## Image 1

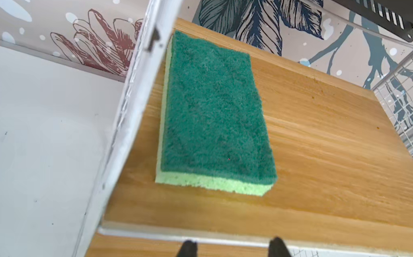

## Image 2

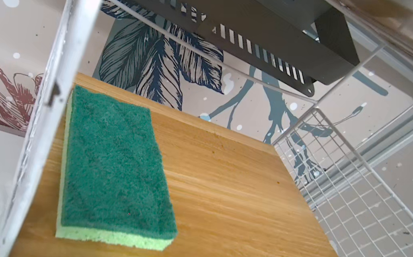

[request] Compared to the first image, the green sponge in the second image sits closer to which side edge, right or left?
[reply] left
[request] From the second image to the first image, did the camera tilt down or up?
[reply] down
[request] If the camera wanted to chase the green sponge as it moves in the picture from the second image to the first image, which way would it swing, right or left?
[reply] right
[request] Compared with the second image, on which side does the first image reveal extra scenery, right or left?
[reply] left
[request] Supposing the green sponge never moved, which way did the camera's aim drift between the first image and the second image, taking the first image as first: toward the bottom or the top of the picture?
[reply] the top
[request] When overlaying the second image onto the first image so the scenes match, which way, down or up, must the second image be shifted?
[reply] up
